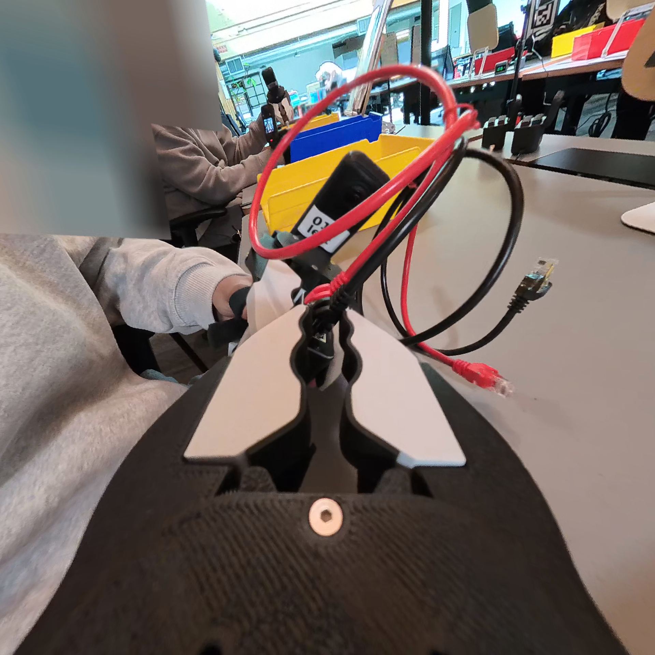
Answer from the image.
So is the black plug at pixel column 535, row 280 further from the camera than 6 cm, would you say? -> yes
Is the grey table at pixel column 567, row 461 less than 10 cm from the camera? -> no
what is distance of the blue bin at pixel column 333, row 138 to the camera -> approximately 81.0 cm
